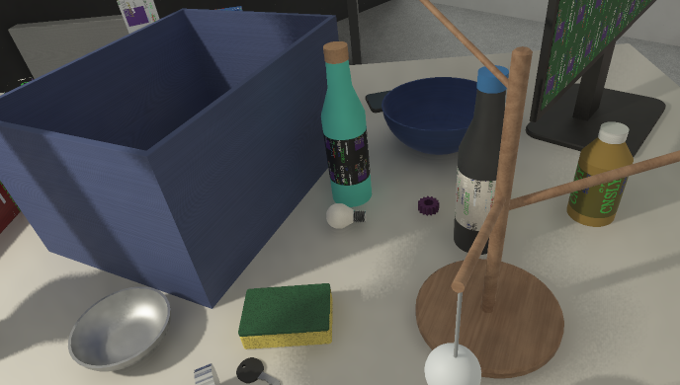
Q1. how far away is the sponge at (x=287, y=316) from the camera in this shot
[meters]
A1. Approx. 0.512 m

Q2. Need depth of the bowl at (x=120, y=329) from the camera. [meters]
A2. Approx. 0.556 m

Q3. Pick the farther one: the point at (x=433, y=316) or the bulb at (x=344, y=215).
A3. The bulb at (x=344, y=215)

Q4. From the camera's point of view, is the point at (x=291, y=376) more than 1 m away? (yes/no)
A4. No

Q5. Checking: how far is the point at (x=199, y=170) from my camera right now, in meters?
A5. Approx. 0.505 m

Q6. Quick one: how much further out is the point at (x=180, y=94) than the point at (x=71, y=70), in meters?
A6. Approx. 0.190 m

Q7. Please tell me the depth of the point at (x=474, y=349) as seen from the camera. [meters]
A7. Approx. 0.472 m

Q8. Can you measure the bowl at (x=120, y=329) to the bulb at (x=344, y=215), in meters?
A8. Approx. 0.307 m

